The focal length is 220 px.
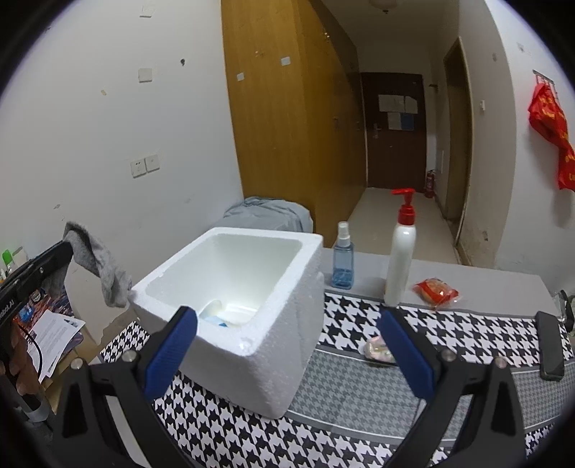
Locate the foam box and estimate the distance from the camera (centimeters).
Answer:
(237,299), 34.7 centimeters

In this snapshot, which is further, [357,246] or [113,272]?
[357,246]

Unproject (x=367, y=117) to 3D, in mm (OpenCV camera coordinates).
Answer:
(1318, -2116, 3072)

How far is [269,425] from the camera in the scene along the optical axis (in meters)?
0.20

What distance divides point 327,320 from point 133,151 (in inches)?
45.24

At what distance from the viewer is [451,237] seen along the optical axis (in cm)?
189.7

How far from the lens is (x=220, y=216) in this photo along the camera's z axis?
1518 mm

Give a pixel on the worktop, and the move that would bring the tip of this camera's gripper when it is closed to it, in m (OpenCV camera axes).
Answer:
(359, 389), offset (0.091, 0.150, 0.100)

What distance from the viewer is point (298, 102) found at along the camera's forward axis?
3.806 ft

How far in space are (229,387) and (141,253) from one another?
1.09 m

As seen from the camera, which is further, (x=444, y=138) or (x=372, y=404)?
(x=444, y=138)

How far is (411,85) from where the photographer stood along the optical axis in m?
2.41

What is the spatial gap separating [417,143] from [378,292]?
11.836 ft

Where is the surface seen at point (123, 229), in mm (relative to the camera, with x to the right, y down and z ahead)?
(-828, -78, 881)

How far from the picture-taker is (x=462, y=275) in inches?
14.76

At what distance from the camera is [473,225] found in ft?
4.34

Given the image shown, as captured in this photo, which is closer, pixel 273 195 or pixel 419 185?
pixel 273 195

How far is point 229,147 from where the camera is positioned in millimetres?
1468

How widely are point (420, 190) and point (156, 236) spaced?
3.80 m
